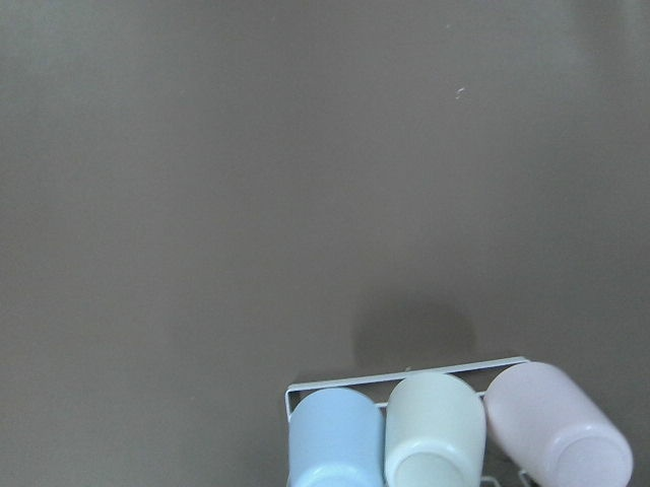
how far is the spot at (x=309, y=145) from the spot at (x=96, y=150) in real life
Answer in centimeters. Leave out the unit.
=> 19.9
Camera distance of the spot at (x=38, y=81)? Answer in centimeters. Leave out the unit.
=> 43.6
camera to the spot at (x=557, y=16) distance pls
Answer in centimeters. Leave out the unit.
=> 42.4
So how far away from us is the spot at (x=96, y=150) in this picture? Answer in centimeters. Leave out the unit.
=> 44.1
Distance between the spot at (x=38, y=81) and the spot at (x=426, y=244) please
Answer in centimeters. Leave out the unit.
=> 39.1
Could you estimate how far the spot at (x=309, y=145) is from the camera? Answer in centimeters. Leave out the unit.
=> 44.0
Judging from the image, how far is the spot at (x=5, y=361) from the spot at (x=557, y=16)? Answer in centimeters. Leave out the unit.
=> 61.3
